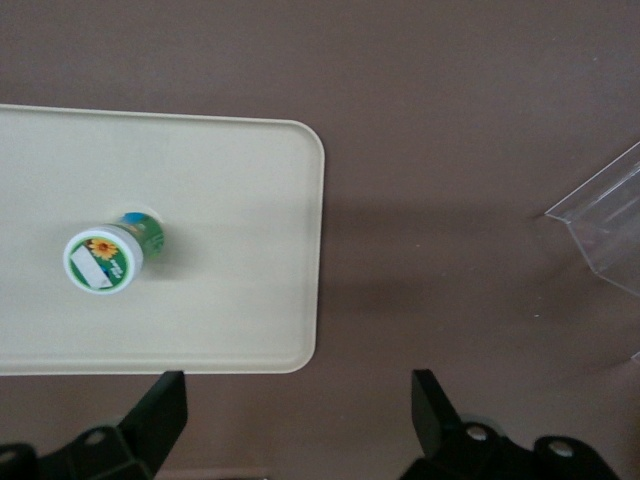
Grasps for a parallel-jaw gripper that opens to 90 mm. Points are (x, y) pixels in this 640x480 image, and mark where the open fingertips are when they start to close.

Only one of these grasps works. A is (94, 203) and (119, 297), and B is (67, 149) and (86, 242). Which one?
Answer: A

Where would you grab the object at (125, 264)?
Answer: [[85, 216], [145, 285]]

